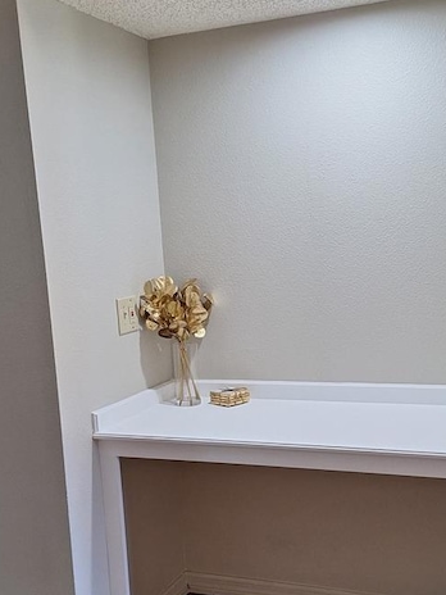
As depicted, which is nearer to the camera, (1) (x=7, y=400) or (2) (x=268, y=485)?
(1) (x=7, y=400)

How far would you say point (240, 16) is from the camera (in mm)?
2390

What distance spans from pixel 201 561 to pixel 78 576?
688 millimetres

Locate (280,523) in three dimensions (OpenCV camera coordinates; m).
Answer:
(0.20, 0.80, 2.58)

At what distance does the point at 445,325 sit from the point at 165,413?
0.94 metres

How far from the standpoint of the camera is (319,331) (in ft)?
8.10

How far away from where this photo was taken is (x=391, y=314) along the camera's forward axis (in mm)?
2369

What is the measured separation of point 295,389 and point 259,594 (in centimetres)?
80

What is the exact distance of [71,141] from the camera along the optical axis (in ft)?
7.25

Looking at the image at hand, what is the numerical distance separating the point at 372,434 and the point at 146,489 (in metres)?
0.90

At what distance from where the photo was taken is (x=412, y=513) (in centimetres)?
238

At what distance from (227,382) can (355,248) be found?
2.13 feet

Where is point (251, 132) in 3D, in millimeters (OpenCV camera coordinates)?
(97, -539, 2510)

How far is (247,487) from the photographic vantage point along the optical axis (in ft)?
8.57

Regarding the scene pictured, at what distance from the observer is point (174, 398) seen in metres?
2.64

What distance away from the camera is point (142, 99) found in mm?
2599

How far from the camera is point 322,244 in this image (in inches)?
96.1

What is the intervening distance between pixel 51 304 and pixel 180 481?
0.96 metres

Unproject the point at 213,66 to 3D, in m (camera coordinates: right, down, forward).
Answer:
(-0.03, -0.76, 2.54)

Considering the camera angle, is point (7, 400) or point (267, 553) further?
point (267, 553)
